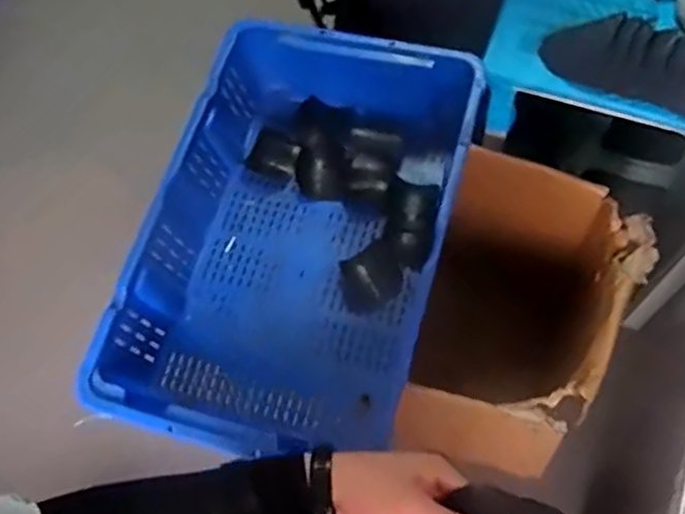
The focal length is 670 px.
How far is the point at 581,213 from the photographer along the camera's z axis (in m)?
1.190

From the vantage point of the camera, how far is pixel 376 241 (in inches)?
43.63

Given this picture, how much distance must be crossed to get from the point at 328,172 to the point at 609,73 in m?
0.483

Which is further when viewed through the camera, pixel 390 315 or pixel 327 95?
pixel 327 95

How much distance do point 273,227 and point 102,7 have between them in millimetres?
1328

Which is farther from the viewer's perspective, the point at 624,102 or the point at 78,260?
the point at 78,260

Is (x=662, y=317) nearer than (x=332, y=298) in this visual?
No

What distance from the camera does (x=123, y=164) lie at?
7.386ft

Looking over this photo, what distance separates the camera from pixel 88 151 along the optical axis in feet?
7.290

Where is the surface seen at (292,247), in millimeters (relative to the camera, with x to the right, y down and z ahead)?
(-84, -17, 1142)

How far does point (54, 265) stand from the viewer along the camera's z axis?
2347 mm

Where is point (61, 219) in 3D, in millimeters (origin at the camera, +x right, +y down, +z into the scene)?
(-947, -129, 2311)

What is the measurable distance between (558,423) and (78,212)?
6.066 ft

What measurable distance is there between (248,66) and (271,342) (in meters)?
0.473

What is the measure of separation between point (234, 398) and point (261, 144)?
0.456 metres

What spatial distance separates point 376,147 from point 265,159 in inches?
8.26

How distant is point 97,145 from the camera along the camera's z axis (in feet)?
7.249

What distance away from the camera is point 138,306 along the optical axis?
1.007 meters

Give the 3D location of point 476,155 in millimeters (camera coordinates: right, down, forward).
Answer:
(241, -183, 1184)

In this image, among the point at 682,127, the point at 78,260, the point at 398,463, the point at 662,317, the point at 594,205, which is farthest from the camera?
the point at 78,260

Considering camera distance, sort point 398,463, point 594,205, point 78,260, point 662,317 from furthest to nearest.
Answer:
point 78,260 → point 662,317 → point 594,205 → point 398,463

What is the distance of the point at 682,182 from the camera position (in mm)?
1732

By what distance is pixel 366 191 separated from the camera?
115.8cm
